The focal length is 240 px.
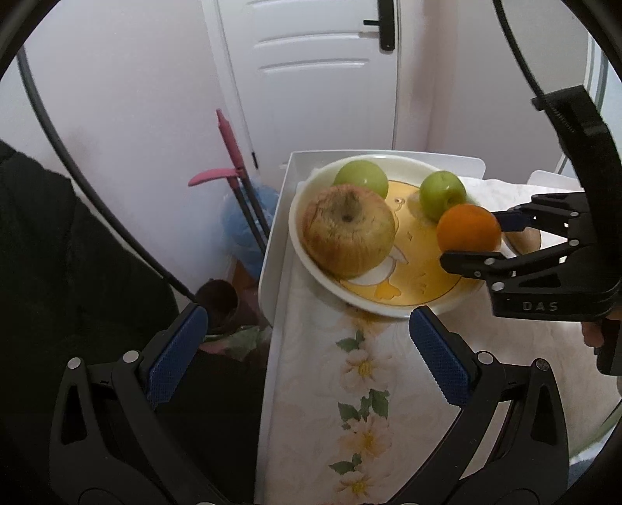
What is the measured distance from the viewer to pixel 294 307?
0.185 m

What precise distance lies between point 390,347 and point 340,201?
0.383 feet

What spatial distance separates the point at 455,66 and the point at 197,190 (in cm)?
111.4

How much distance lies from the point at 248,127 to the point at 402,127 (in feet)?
2.556

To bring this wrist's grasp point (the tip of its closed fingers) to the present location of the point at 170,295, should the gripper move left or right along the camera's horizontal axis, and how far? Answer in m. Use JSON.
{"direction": "left", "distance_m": 0.267}

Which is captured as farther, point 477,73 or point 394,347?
point 477,73

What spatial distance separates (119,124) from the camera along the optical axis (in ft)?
1.331

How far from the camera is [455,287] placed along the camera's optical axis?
0.572ft

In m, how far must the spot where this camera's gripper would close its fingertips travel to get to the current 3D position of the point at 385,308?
0.056

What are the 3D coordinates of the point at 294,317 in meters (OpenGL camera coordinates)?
(-0.012, -0.062, -0.180)

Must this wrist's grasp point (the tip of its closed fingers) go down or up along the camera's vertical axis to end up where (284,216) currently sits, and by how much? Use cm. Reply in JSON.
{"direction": "up", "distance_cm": 5.5}

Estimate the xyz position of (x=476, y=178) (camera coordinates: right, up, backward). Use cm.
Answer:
(23.5, 8.4, -27.0)

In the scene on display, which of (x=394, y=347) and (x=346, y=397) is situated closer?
(x=346, y=397)

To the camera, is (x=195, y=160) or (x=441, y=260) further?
(x=195, y=160)

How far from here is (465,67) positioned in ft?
1.811

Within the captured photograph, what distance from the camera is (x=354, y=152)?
27.0cm

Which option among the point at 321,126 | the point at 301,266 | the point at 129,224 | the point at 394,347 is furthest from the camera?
the point at 321,126

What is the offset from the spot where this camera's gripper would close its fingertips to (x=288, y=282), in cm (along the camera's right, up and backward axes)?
(-1.8, -0.4, -7.4)

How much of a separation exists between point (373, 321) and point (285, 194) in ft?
0.474

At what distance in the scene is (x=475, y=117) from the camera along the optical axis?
1.960 feet

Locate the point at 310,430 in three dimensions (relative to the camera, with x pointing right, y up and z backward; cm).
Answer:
(0.0, -13.4, -12.5)

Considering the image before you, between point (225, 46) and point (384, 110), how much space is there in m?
0.796

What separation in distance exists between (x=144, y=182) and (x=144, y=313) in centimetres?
39.8

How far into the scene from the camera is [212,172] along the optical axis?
1.334 ft

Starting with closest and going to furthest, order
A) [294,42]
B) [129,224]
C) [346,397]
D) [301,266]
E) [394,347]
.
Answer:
[346,397]
[394,347]
[301,266]
[129,224]
[294,42]

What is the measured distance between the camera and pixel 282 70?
86.6cm

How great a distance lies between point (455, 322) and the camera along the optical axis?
166mm
